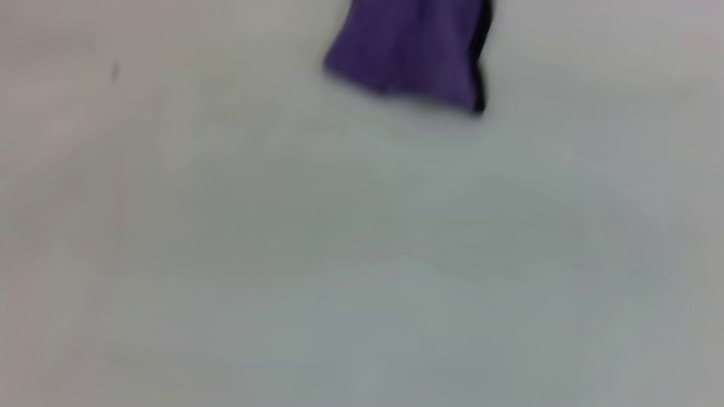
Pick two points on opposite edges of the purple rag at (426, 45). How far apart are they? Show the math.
Real size ≈ 9.4 cm
Endpoints: (336, 39), (480, 50)
Size in the image = √((480 - 336)² + (50 - 39)²) = 144 px
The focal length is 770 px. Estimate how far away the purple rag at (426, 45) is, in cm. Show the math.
Depth = focal length × real size / size in the image = 770 × 9.4 / 144 = 50.3 cm
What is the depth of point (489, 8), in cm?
52.2
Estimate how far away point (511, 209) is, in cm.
48.6
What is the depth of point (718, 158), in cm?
49.7
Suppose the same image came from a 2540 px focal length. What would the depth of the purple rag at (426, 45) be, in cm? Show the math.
Depth = focal length × real size / size in the image = 2540 × 9.4 / 144 = 165.8 cm
